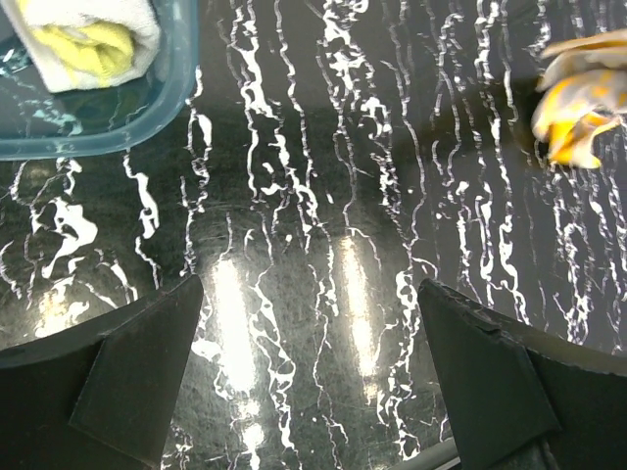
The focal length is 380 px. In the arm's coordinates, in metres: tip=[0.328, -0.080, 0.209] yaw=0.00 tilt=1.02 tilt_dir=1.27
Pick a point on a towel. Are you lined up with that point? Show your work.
Towel: pixel (85, 44)
Where the gripper would land if lowered straight down: (210, 277)
Error right in the image ≈ -0.099 m
Error up in the image ≈ 0.158 m
Image right, in the arm's axes = (cos(yaw), sin(yaw)) = (cos(0.00), sin(0.00)) = (1.000, 0.000)
Image up, in the arm's axes = (-sin(yaw), cos(yaw)) = (0.000, 1.000)
Move = error right * image right + error up * image up = -0.099 * (1.000, 0.000) + 0.158 * (0.000, 1.000) = (-0.099, 0.158) m
New position = tip + move = (0.328, -0.080) + (-0.099, 0.158) = (0.229, 0.078) m
Length of the move = sqrt((-0.099)^2 + 0.158^2) = 0.186 m
Lined up (within 0.02 m)? 0.186 >= 0.02, so no
